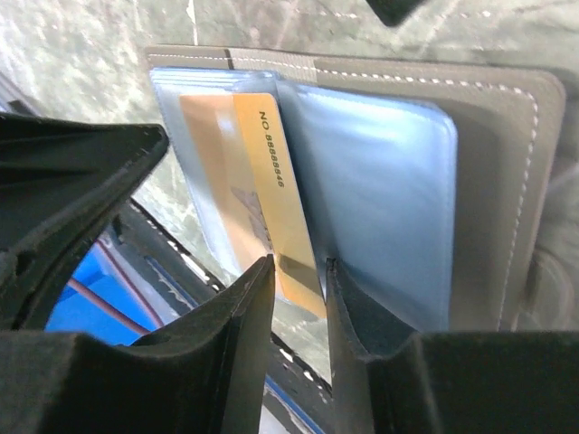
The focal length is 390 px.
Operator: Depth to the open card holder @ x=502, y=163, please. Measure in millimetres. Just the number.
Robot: 83
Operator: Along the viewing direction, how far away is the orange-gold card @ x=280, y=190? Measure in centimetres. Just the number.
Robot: 13.2
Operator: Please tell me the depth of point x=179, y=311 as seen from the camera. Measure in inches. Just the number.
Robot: 14.8
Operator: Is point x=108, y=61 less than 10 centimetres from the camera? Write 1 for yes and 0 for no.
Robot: 0
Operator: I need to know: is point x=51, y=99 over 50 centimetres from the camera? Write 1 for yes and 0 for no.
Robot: 0
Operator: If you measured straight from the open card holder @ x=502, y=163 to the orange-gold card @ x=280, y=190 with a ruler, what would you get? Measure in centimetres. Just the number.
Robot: 7.0
